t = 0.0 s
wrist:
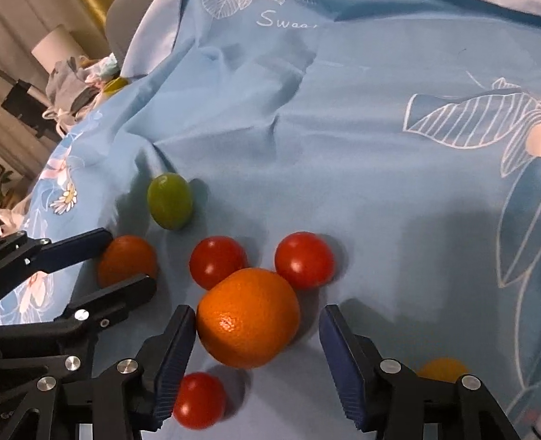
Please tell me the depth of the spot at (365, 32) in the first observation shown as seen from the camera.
0.280 m.
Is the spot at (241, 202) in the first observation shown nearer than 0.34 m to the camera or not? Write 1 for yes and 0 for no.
1
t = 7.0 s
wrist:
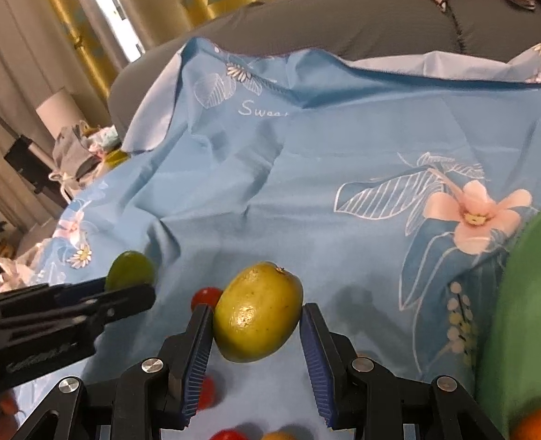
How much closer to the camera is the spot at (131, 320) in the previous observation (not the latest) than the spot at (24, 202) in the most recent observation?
1.367 m.
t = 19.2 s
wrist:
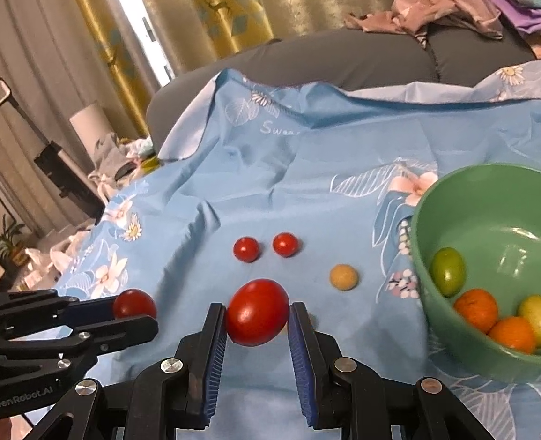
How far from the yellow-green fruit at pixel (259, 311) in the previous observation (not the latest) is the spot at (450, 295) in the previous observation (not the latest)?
0.123 m.
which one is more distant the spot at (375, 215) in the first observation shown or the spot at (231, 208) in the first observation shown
The spot at (231, 208) in the first observation shown.
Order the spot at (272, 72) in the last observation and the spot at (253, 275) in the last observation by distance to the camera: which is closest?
The spot at (253, 275) in the last observation.
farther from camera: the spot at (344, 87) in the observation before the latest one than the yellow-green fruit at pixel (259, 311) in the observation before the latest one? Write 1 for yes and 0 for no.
1
